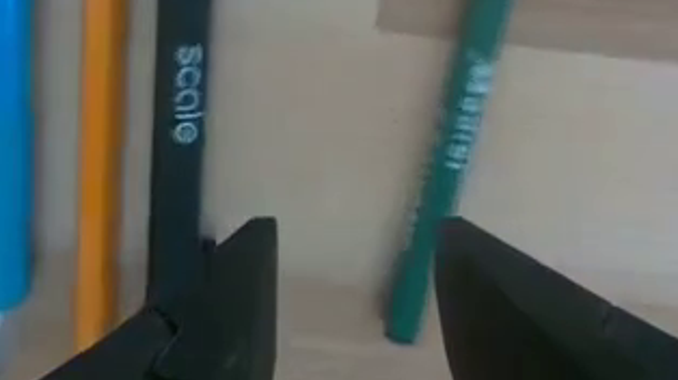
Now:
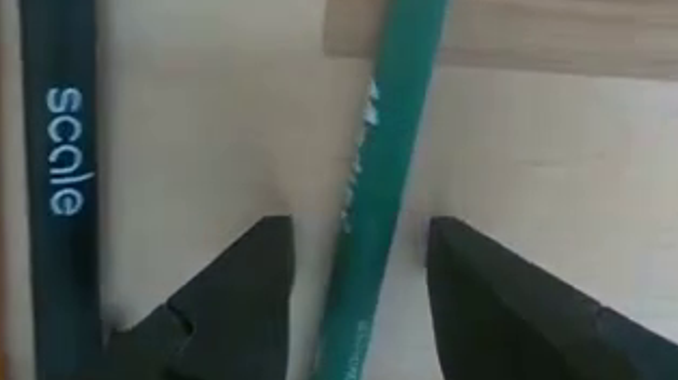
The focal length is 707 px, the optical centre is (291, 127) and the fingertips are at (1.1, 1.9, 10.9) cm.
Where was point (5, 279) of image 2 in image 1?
[128, 193]
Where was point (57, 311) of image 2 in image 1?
[168, 221]
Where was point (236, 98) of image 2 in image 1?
[315, 60]
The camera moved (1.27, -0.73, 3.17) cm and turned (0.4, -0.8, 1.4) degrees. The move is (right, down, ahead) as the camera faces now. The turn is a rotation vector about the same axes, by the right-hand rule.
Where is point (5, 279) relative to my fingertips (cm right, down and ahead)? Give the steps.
In image 1: (128, 193)
Lens distortion: small
With the camera's turn undone = (128, 193) rotated by (-0.4, 0.8, -1.4) degrees = (140, 202)
Disparity in x = 140 - 5 = 135 px
Pixels from centre = 140 - 291 = -151 px
Depth = (focal length · move right - pixels from centre · move ahead) / disparity = (707 · 1.27 - (-151) · 3.17) / 135 = (897.89 - (-478.67)) / 135 = 1376.56 / 135 = 10.2 cm
Right of the camera = (x - centre x) · depth / focal length = (5 - 291) · 10.2 / 707 = -4.1 cm
Down from the camera = (y - centre y) · depth / focal length = (279 - 127) · 10.2 / 707 = 2.2 cm
Offset = (right, down, depth) - fingertips = (-4.1, 2.2, 10.2) - (1.1, 1.9, 10.9) = (-5.2, 0.3, -0.7) cm
Would closing now pinch that exact spot? no
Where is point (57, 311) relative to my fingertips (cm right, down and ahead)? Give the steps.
In image 1: (168, 221)
Lens distortion: small
With the camera's turn undone = (168, 221) rotated by (-0.4, 0.8, -1.4) degrees = (180, 229)
Disparity in x = 180 - 57 = 123 px
Pixels from centre = 180 - 291 = -111 px
Depth = (focal length · move right - pixels from centre · move ahead) / disparity = (707 · 1.27 - (-111) · 3.17) / 123 = (897.89 - (-351.87)) / 123 = 1249.76 / 123 = 10.2 cm
Right of the camera = (x - centre x) · depth / focal length = (57 - 291) · 10.2 / 707 = -3.4 cm
Down from the camera = (y - centre y) · depth / focal length = (311 - 127) · 10.2 / 707 = 2.7 cm
Offset = (right, down, depth) - fingertips = (-3.4, 2.7, 10.2) - (1.1, 1.9, 10.9) = (-4.5, 0.8, -0.7) cm
Would closing now pinch that exact spot? maybe
